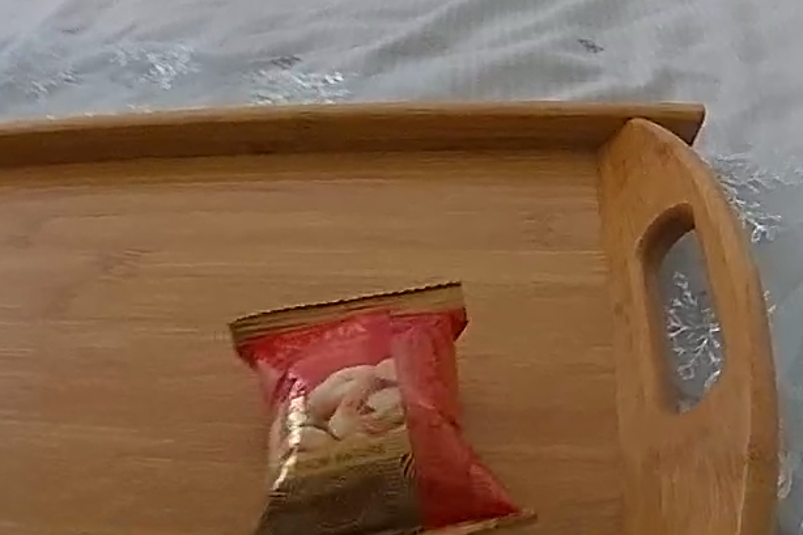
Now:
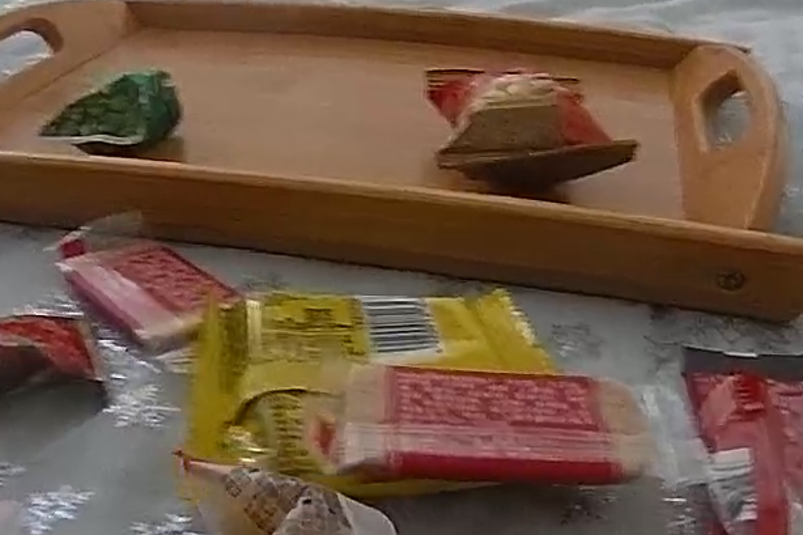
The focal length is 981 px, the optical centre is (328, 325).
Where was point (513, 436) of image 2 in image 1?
out of view
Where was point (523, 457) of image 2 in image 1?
out of view
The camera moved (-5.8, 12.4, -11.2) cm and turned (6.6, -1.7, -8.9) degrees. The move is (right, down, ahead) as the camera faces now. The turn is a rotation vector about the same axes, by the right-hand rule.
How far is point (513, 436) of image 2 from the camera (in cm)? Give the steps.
Match in image 1: out of view, so can't triangulate
Depth ≈ 19.7 cm
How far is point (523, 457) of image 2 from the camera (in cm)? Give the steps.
Match in image 1: out of view, so can't triangulate
Depth ≈ 19.0 cm
